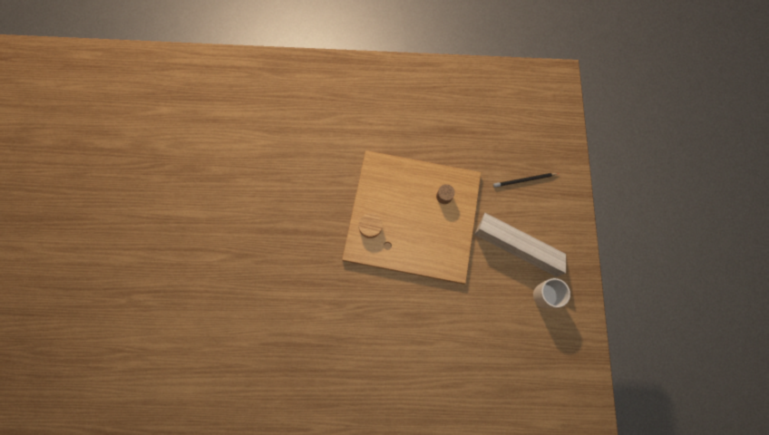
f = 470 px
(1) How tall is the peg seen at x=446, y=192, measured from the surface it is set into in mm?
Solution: 23 mm
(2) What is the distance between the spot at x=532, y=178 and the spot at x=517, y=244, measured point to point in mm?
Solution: 135 mm
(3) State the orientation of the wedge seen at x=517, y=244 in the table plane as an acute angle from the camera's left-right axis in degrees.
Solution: 28°
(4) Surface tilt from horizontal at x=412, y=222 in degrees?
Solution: 0°
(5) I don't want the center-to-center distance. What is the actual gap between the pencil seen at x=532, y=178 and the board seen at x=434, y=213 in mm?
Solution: 25 mm
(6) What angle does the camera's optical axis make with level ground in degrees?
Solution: 74°
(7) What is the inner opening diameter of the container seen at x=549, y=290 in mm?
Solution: 41 mm
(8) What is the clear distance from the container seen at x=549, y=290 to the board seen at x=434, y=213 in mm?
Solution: 114 mm
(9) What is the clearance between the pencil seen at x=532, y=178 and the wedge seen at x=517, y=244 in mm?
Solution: 49 mm
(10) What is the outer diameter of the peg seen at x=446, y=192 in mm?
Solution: 28 mm
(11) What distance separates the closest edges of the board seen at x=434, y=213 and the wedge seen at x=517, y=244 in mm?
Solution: 5 mm
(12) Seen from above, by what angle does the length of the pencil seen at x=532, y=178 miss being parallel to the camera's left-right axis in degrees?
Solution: 12°
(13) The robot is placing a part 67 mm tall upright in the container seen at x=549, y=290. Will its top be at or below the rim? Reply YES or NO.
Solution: NO
